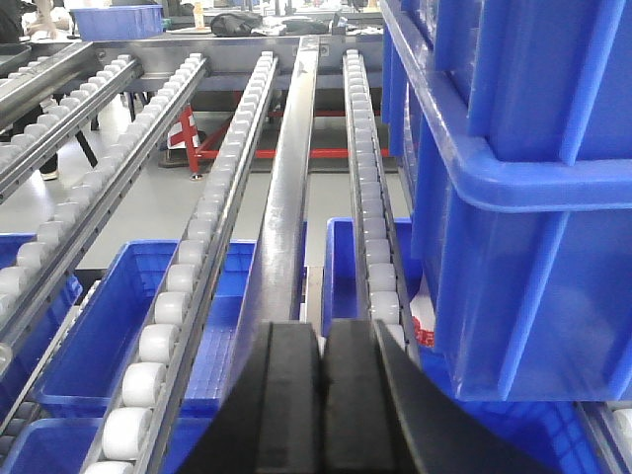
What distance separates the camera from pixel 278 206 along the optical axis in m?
0.477

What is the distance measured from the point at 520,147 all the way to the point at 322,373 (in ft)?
0.553

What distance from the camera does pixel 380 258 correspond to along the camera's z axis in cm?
44.9

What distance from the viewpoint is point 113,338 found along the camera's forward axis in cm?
102.9

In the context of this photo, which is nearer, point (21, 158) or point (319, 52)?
point (21, 158)

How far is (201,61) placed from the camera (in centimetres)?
100.3

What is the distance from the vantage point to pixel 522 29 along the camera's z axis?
0.682ft

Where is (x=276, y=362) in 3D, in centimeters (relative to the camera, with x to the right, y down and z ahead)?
(-0.8, 2.8, 9.7)

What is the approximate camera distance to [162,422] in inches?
12.58

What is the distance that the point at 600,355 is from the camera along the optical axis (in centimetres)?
28.4

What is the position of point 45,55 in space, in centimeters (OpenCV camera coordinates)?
(-59.2, -36.2, 108.7)

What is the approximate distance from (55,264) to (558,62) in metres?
0.440

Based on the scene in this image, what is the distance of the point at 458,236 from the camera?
0.896ft

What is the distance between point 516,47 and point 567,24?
0.020 metres

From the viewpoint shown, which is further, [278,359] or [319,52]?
[319,52]

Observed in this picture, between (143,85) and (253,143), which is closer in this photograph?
(253,143)

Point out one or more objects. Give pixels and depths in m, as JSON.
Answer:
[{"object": "steel bar", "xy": [287, 218], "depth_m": 0.470}]

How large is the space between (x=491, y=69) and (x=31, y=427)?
82.1 centimetres
